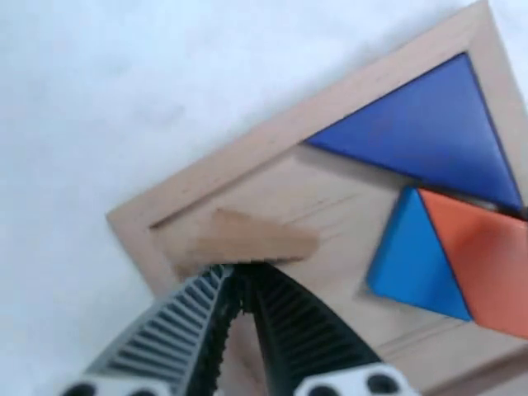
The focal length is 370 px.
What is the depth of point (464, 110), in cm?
10.0
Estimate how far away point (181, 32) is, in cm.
10.4
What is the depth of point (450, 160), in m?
0.103
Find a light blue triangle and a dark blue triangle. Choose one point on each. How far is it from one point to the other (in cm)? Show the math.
Light blue triangle: pixel (408, 260), depth ≈ 10.8 cm
Dark blue triangle: pixel (429, 124), depth ≈ 10.1 cm
Offset across the image ≈ 3.8 cm
Depth offset = 10.8 - 10.1 = 0.7 cm
Total distance = sqrt(offset across the image^2 + depth offset^2) = sqrt(3.8^2 + 0.7^2) = 3.9 cm
